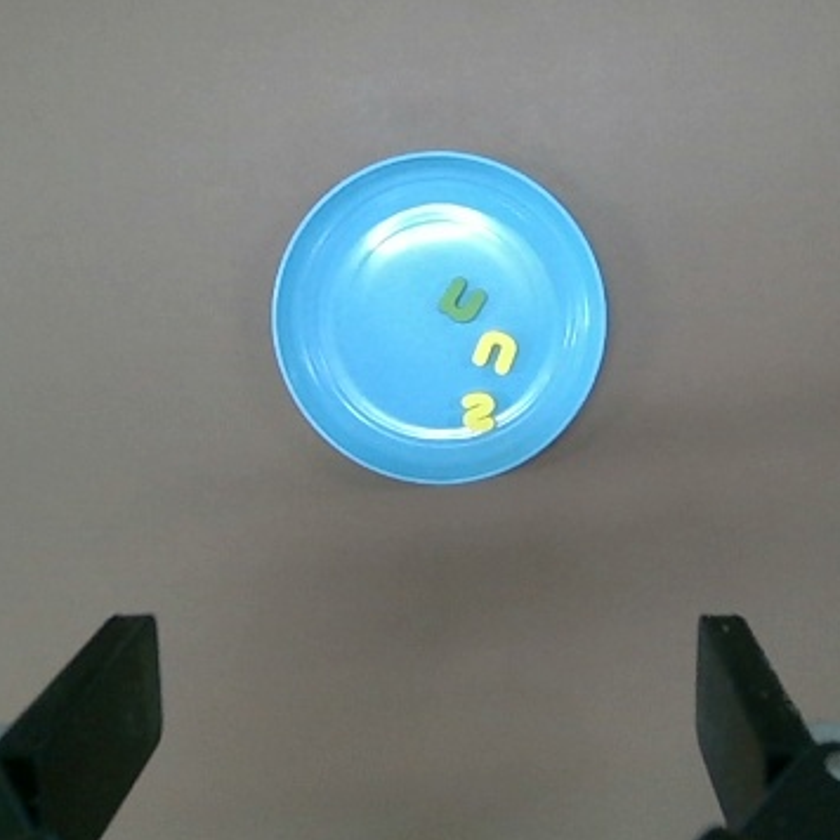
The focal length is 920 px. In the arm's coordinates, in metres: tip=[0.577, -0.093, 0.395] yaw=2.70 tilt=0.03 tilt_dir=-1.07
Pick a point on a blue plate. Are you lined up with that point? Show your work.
Blue plate: at (437, 303)
Spot straight below the gripper: (487, 345)
Gap right in the image: about -0.030 m
Gap up in the image: about 0.026 m
Image right, in the arm's axes = (cos(yaw), sin(yaw)) = (cos(2.70), sin(2.70)) = (-0.904, 0.427)
Image up, in the arm's axes = (-sin(yaw), cos(yaw)) = (-0.427, -0.904)
Move = gap right * image right + gap up * image up = -0.030 * (-0.904, 0.427) + 0.026 * (-0.427, -0.904) = (0.016, -0.036) m
Target = tip + move = (0.577, -0.093) + (0.016, -0.036) = (0.593, -0.129) m
Distance to move = sqrt(0.016^2 + (-0.036)^2) = 0.039 m
Lined up (within 0.02 m)? 0.039 >= 0.02, so no
